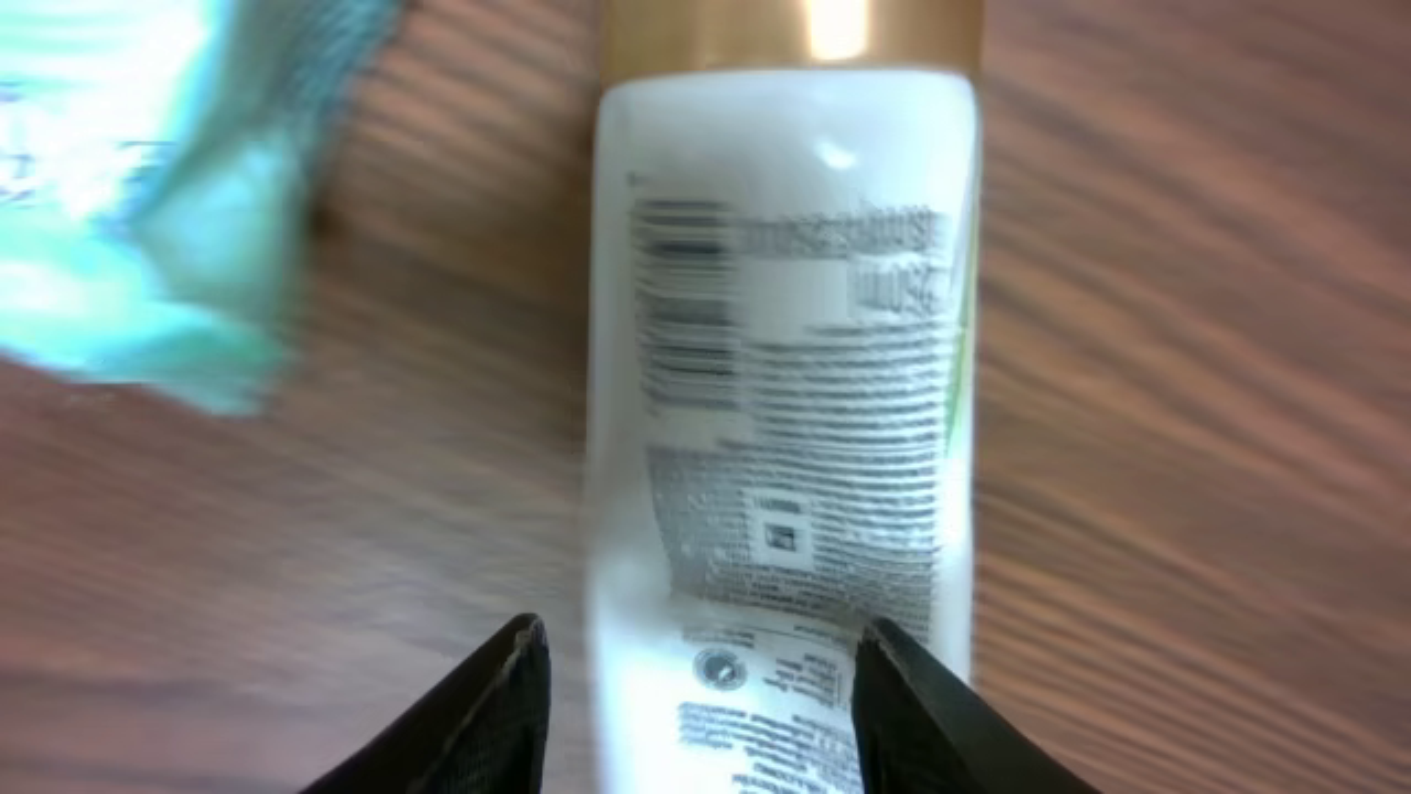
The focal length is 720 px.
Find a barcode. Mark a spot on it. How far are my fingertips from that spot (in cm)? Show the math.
Where the fingertips would meet: pixel (697, 656), depth ~ 9.5 cm
Barcode: pixel (688, 334), depth ~ 10.0 cm
Ahead = object depth - fingertip depth = 10.0 - 9.5 = 0.5 cm
Right of the fingertips ~ -0.1 cm
Down from the fingertips ~ -4.3 cm
Straight-line distance = sqrt(ahead**2 + right**2 + down**2) = sqrt(0.5**2 + (-0.1)**2 + (-4.3)**2) = 4.3 cm
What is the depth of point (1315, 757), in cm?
15.3
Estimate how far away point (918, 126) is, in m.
0.091
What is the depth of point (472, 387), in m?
0.127
